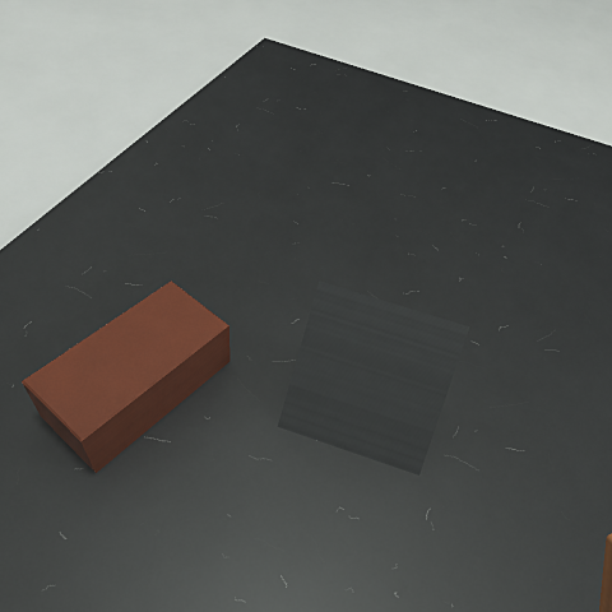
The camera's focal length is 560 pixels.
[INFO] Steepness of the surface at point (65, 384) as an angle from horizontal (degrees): 0
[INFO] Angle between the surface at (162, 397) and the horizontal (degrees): 90
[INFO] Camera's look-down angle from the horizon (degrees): 50
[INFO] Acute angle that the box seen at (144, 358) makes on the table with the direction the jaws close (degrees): 50
